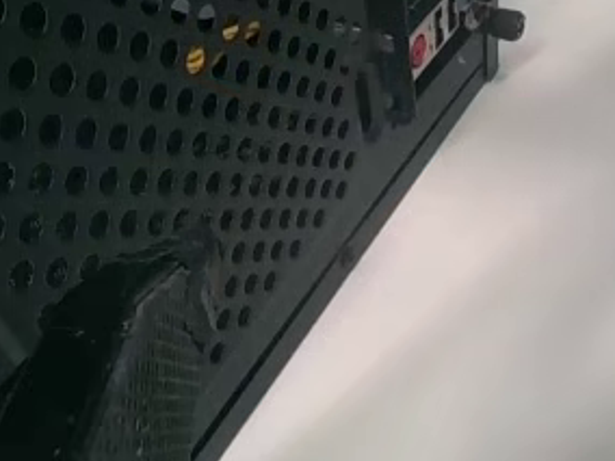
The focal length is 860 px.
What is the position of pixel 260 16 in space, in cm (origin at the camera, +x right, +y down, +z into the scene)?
(-0.9, -4.2, 16.8)

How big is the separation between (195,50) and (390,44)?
74 mm

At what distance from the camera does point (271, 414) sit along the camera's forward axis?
214 mm

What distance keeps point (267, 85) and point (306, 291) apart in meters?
0.065

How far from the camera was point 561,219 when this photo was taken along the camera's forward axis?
0.239 metres

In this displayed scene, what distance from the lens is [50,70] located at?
129 millimetres

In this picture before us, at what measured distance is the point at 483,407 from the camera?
204mm

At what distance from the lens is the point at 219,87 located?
0.165 metres

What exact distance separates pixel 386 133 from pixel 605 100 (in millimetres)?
82

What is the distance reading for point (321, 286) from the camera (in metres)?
0.228

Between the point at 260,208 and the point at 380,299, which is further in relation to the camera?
the point at 380,299

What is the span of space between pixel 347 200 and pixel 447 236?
34 mm

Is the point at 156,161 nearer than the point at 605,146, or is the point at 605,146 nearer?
the point at 156,161

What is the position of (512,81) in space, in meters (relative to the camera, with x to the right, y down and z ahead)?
(0.069, -0.050, 0.281)

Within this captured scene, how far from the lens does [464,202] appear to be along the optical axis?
25.0 cm

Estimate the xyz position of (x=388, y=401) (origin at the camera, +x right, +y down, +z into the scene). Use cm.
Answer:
(2.0, 4.2, 21.1)

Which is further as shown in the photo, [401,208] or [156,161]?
[401,208]

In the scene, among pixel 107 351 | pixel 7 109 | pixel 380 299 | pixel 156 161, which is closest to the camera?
pixel 107 351

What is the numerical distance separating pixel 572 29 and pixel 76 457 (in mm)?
266

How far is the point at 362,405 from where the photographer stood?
21.1 centimetres

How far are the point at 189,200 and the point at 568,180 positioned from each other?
128mm

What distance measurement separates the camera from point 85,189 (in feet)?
0.470

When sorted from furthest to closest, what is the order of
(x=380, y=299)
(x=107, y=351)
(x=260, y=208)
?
(x=380, y=299)
(x=260, y=208)
(x=107, y=351)
